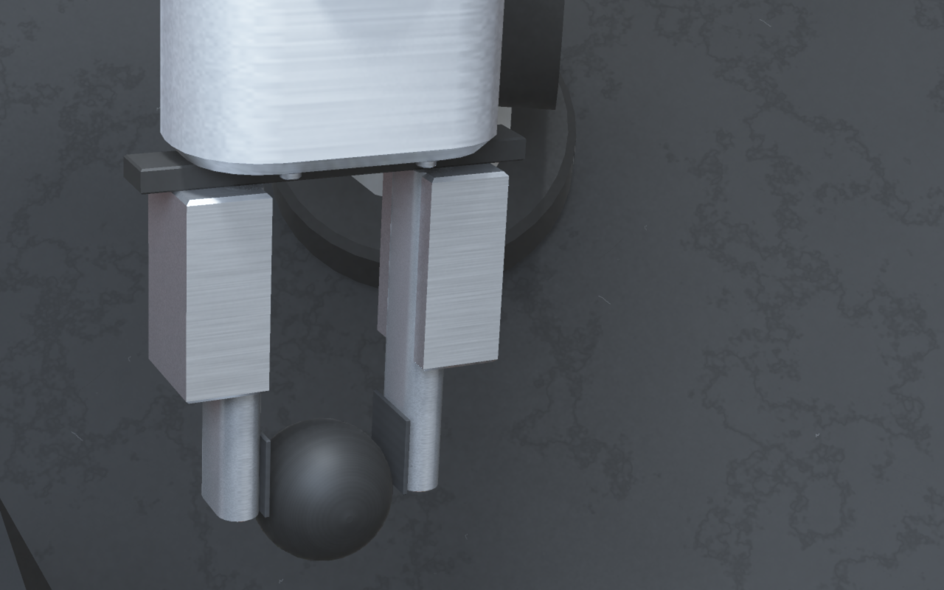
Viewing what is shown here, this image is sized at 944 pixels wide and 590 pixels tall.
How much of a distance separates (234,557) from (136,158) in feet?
1.45

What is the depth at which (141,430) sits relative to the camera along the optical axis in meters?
0.90

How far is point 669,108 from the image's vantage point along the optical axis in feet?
3.21

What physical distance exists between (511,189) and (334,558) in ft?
1.42

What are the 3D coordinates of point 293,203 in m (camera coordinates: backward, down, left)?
(-0.917, -0.041, 0.081)

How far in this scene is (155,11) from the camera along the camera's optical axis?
3.283ft

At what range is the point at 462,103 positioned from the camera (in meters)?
0.47

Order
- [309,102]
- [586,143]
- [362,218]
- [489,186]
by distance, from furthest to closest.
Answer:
[586,143] > [362,218] > [489,186] > [309,102]

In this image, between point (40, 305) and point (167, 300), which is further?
point (40, 305)

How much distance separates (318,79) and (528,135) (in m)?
0.49

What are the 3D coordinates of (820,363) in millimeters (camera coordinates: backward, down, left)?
(-921, 31, -159)

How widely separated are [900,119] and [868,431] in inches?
6.51

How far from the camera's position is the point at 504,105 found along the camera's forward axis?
81.8 centimetres

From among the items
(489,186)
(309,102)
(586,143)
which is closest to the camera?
(309,102)

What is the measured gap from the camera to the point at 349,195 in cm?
91.7

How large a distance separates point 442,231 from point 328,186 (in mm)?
439

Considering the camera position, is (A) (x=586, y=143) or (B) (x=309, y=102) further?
(A) (x=586, y=143)

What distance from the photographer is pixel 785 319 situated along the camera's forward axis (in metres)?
0.93

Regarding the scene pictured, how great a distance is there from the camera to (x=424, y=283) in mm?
489

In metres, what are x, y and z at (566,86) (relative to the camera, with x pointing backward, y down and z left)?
(-0.948, -0.098, -0.044)

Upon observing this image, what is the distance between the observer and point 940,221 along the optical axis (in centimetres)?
95.4

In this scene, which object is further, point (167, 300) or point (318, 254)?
point (318, 254)

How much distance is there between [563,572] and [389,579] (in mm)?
75
